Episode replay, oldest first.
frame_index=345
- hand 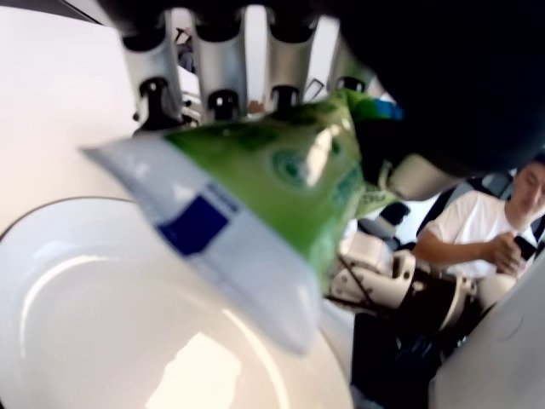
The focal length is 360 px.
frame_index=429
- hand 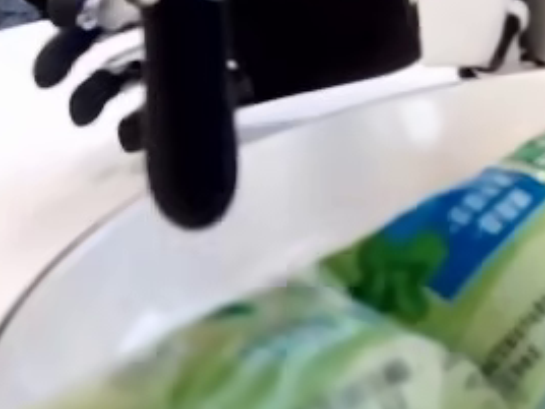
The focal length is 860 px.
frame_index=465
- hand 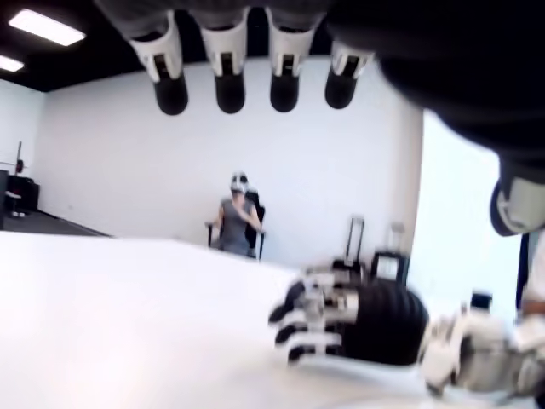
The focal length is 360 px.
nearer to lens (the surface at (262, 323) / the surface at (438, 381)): the surface at (438, 381)
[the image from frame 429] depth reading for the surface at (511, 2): 0.188 meters
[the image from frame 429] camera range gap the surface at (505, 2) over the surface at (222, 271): 0.057 meters
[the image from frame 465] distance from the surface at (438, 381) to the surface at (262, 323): 0.206 meters
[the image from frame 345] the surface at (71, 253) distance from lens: 0.131 meters
